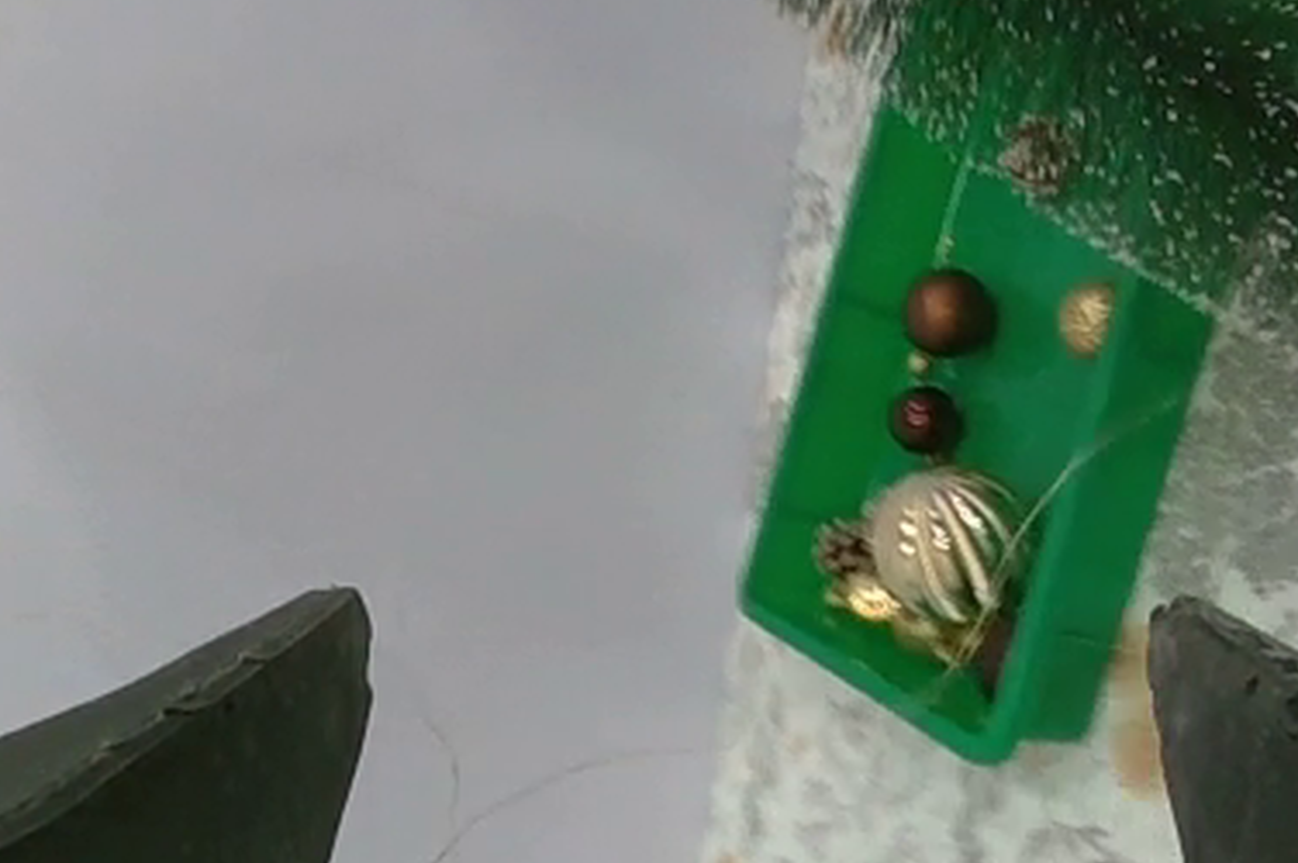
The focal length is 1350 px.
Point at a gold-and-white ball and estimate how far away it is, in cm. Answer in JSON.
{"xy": [944, 529], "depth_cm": 61.4}
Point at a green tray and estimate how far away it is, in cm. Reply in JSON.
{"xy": [1044, 405], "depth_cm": 66.9}
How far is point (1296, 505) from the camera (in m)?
0.53
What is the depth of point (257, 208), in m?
0.76
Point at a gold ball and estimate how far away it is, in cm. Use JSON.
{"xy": [1089, 305], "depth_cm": 60.4}
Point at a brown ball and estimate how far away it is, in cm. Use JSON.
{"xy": [951, 319], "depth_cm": 69.3}
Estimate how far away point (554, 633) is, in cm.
82.1
